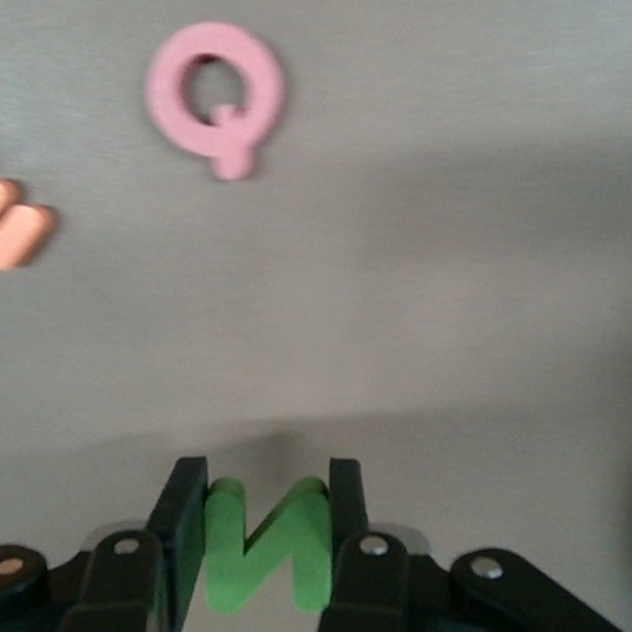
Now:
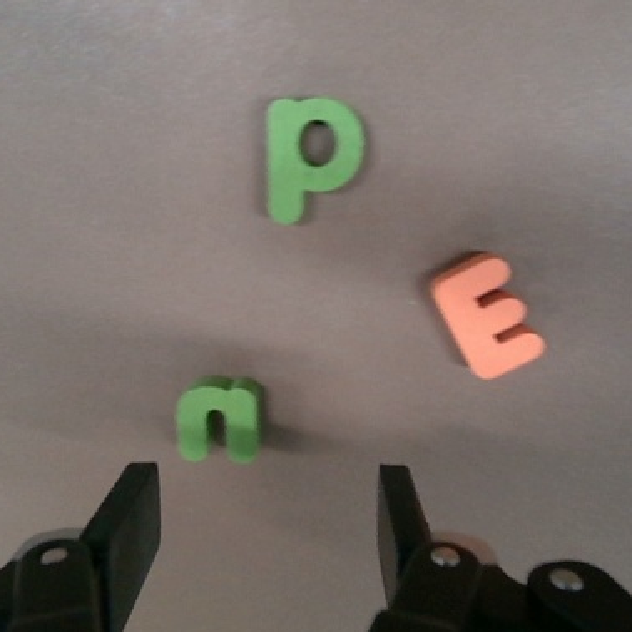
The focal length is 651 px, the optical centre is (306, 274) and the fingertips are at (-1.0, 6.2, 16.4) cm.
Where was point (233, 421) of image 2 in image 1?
out of view
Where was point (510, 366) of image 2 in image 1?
[17, 246]
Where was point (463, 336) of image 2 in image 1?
out of view
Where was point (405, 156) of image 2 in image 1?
out of view
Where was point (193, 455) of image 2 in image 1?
out of view
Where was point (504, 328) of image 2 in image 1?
out of view
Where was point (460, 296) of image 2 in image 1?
out of view
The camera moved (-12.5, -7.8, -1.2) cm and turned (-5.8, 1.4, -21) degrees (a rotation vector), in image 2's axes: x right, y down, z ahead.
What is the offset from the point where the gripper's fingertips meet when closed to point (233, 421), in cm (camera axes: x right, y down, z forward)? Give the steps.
In image 1: out of view, so can't triangulate
Depth ≈ 18.8 cm
Right of the camera = (x - centre x) × depth / focal length = (233 - 306) × 18.8 / 651 = -2.1 cm
Down from the camera = (y - centre y) × depth / focal length = (421 - 274) × 18.8 / 651 = 4.2 cm
From the fingertips = (right, down, depth) - fingertips = (-2.1, 4.2, 18.8) - (-1.0, 6.2, 16.4) = (-1.1, -2.0, 2.4) cm
Would closing now pinch that exact spot? no
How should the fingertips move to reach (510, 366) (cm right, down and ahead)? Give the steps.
In image 1: (17, 246)
Lens distortion: small
Without the rotation = (17, 246) rotated by (5.8, -1.4, 21) degrees = (35, 72)
Shift in x = 35 - 510 = -475 px
Pixels from centre = 35 - 306 = -271 px
Depth = (focal length × move right - pixels from centre × move ahead) / shift = (651 × (-12.5) - (-271) × (-1.2)) / (-475) = (-8137.5 - 325.2) / (-475) = -8462.7 / (-475) = 17.8 cm
Right of the camera = (x - centre x) × depth / focal length = (510 - 306) × 17.8 / 651 = 5.6 cm
Down from the camera = (y - centre y) × depth / focal length = (366 - 274) × 17.8 / 651 = 2.5 cm
From the fingertips = (right, down, depth) - fingertips = (5.6, 2.5, 17.8) - (-1.0, 6.2, 16.4) = (6.6, -3.7, 1.4) cm
Would closing now pinch that exact spot? no
